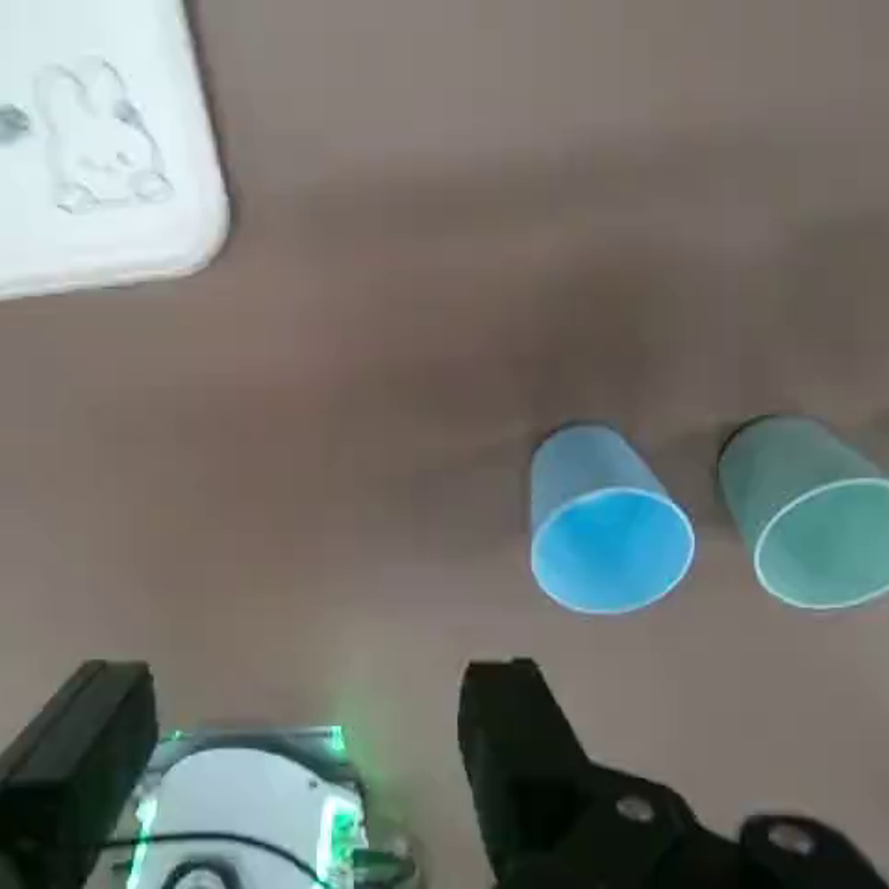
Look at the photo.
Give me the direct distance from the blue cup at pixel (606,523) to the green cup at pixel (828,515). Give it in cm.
11 cm.
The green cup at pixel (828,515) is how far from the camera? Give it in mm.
376 mm.
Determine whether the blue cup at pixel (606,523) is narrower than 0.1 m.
Yes.
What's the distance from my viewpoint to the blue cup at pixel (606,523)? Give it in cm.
40 cm.
